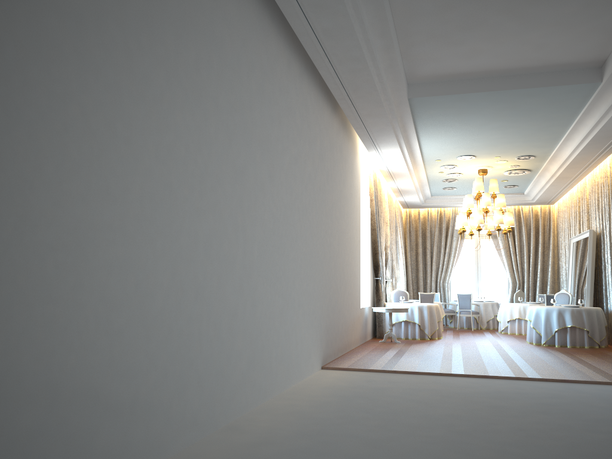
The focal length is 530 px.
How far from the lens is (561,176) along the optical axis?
43.6 feet

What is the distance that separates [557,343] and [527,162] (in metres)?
4.45

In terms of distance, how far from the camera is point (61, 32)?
273 centimetres

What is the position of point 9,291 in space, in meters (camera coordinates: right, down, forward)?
(-1.33, 0.28, 2.38)

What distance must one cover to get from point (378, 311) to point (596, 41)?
671 cm

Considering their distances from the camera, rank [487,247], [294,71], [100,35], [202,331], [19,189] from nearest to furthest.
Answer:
[19,189], [100,35], [202,331], [294,71], [487,247]

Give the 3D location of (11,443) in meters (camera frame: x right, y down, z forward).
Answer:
(-1.32, 0.96, 2.37)

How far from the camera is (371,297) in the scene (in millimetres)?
12753

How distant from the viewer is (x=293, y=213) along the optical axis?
21.7 ft

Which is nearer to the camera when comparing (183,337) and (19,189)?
(19,189)

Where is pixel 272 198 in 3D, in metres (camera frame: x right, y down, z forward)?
(-0.37, -0.34, 5.88)

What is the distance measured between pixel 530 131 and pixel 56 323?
10.0 metres

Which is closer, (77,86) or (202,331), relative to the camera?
(77,86)

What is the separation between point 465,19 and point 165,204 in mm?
4928

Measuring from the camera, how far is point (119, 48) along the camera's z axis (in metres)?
3.20

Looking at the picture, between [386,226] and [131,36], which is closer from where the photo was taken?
[131,36]

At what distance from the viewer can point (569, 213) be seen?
51.7 ft

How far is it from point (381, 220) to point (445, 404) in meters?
8.09

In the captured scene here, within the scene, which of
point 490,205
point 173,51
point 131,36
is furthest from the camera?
point 490,205

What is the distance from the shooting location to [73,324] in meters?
2.77

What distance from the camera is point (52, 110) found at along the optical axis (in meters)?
2.65

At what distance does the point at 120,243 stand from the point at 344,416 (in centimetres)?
285

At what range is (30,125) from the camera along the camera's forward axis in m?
2.51
